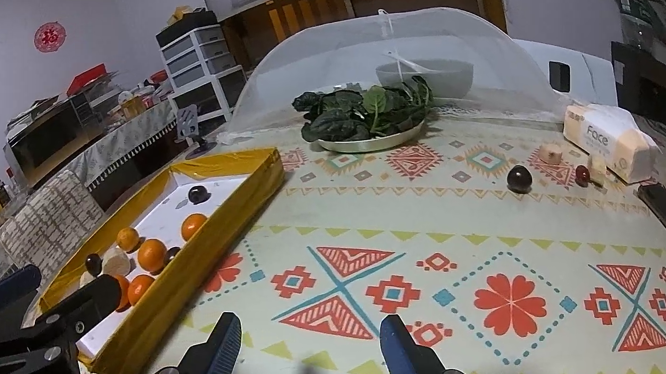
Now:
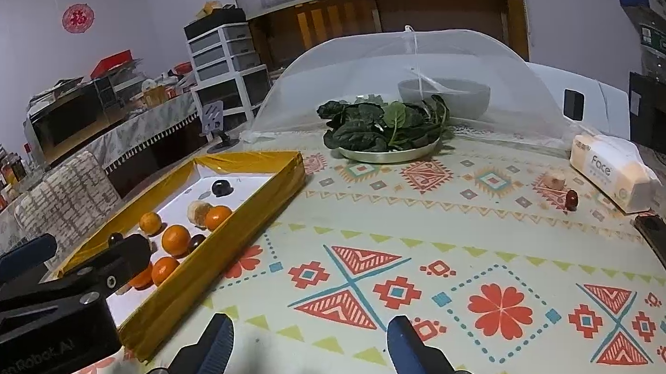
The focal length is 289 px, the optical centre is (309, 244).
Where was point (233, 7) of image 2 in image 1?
[203, 10]
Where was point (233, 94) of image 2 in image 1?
[210, 98]
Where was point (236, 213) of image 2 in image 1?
[211, 219]
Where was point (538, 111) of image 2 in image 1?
[525, 84]
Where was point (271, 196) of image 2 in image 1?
[248, 198]
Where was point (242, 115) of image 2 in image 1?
[221, 118]
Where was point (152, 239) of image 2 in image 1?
[130, 256]
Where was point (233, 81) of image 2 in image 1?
[209, 84]
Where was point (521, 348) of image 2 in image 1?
[537, 345]
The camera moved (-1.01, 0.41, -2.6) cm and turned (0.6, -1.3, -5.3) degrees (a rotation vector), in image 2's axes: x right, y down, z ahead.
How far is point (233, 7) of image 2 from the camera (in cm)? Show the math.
In image 1: (203, 10)
Lens distortion: too large to triangulate
Estimated depth ≈ 120.3 cm
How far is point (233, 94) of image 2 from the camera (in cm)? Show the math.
In image 1: (210, 98)
Lens distortion: too large to triangulate
Estimated depth ≈ 142.5 cm
